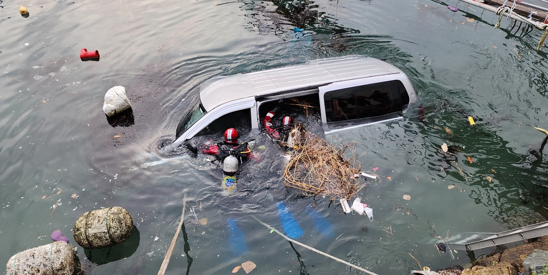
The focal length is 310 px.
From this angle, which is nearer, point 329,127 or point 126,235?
point 126,235

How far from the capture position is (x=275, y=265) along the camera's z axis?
5.52m

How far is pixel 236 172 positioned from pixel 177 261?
1.93m

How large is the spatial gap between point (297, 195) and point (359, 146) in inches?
78.0

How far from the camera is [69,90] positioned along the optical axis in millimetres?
9906

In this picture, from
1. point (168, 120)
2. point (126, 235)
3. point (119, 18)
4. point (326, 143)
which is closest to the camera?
point (126, 235)

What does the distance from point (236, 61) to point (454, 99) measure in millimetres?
6821

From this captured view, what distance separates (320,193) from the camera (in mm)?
6359

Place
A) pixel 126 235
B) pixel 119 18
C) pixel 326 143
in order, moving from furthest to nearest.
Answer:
pixel 119 18, pixel 326 143, pixel 126 235

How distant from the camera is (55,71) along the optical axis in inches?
417

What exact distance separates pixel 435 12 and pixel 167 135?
11.8 metres

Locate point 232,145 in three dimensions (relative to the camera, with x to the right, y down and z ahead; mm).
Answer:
(-858, 161, 6480)

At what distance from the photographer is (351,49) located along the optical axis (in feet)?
35.5

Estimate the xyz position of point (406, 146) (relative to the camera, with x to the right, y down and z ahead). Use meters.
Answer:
(3.13, 0.22, 7.38)

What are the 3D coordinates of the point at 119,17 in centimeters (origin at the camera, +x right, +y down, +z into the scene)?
(-659, -511, 1338)

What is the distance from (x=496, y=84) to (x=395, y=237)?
6378 mm

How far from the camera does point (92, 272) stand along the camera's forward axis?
5480mm

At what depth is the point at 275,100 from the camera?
6.83m

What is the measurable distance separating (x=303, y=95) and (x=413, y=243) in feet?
11.6

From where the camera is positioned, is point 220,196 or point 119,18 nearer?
point 220,196

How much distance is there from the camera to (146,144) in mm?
7801

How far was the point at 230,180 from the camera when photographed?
6148 mm
